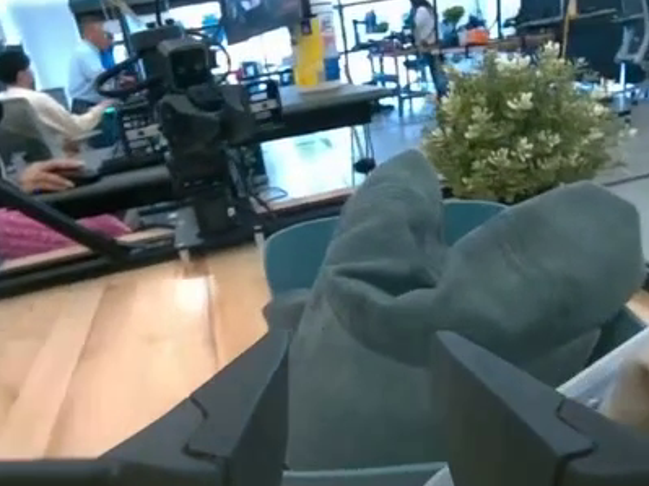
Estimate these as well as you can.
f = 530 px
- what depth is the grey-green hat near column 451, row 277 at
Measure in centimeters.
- Around 24.0 cm.
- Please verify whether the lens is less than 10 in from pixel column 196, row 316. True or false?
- False.
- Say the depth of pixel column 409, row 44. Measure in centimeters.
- Around 438.4 cm.
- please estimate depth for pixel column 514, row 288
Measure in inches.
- Around 9.0 in.
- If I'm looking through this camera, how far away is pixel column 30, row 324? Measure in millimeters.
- Around 603 mm.
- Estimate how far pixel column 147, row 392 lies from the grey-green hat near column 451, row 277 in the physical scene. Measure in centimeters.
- Around 30.9 cm.
